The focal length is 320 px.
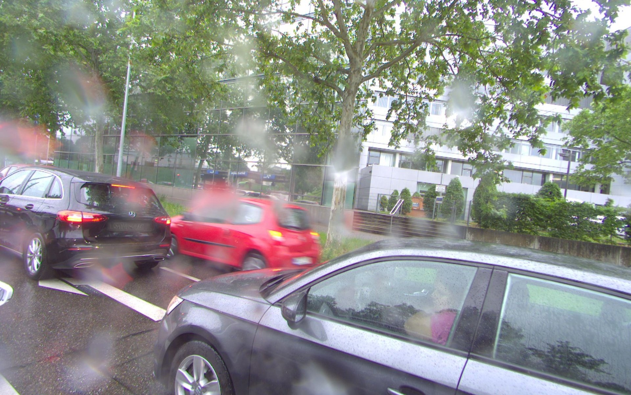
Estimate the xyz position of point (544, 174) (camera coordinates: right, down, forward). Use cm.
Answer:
(3321, -444, 4735)

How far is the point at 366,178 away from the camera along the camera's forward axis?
40.1m

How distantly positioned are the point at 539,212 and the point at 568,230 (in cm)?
128

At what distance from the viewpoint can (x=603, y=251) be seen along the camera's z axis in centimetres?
1342

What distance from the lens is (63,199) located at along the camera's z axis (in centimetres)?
450

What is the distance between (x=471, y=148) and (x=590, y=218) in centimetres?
944

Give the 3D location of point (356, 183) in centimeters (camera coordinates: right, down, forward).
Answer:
(239, -134, 1941)

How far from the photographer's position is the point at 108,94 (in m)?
16.0

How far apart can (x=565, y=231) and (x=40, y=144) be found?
78.1 metres

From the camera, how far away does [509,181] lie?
28.9ft

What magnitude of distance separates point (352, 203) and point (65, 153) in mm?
39726

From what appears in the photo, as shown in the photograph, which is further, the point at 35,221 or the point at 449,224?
the point at 449,224

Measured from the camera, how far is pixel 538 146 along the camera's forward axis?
8186 mm

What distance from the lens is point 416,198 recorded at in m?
32.6

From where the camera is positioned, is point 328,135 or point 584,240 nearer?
point 328,135

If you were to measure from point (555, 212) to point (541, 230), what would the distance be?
11.3 ft

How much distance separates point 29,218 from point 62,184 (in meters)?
0.58

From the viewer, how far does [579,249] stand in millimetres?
13850

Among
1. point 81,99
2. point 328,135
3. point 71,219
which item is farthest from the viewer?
point 81,99

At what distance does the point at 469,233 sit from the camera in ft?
52.8

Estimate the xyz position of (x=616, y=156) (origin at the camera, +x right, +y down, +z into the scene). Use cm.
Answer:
(2493, -395, 2695)

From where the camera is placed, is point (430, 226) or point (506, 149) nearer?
point (506, 149)

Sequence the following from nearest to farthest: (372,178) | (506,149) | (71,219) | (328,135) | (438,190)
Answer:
(71,219), (506,149), (328,135), (438,190), (372,178)
